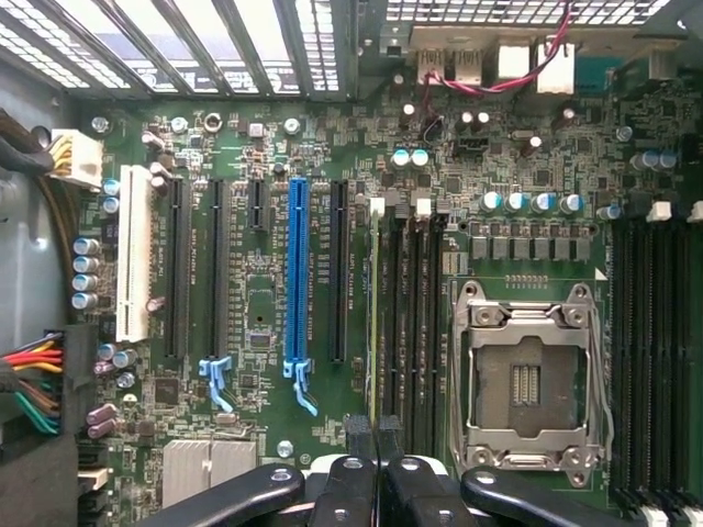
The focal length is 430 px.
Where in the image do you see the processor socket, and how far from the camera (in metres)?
(526, 379), 0.218 metres

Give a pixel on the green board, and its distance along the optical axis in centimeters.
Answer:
[265, 318], 22.2 centimeters

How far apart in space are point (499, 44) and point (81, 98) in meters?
0.210

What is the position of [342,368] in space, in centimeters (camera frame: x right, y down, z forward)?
(-0.4, 5.1, 22.2)

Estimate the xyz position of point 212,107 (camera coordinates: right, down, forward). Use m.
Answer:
(-0.072, -0.085, 0.225)

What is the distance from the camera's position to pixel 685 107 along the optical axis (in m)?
0.223

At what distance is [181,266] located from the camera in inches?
8.53

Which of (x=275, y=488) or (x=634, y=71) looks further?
(x=634, y=71)

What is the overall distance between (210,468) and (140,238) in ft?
0.394

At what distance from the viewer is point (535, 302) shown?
0.720ft

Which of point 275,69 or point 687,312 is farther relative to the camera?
point 687,312

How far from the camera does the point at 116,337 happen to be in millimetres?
207

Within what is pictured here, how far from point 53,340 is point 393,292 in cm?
16.3

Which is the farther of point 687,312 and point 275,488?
point 687,312

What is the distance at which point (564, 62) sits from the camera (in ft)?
0.636

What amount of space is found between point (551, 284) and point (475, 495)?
0.159 meters

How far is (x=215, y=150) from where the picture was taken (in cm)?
22.4

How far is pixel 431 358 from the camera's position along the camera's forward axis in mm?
219

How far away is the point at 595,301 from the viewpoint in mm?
221
